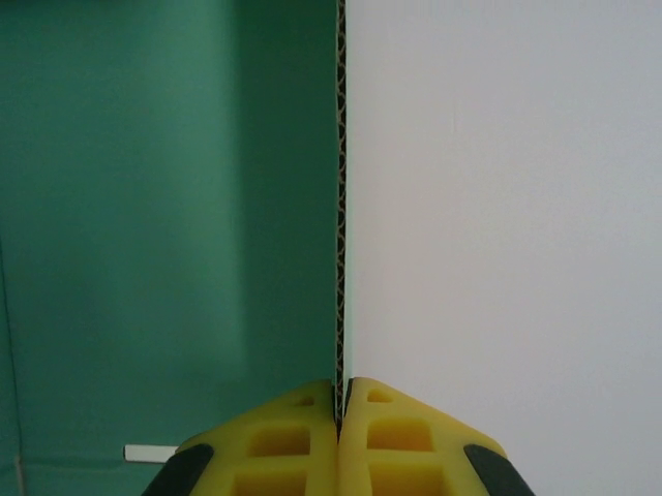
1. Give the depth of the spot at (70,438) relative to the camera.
It's about 13.2 centimeters away.
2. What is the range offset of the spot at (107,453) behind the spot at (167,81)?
Roughly 2.1 centimeters farther from the camera.
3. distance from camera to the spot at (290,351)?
It's roughly 12.3 centimeters from the lens.
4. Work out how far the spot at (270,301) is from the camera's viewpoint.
Looks like 12.1 centimeters.
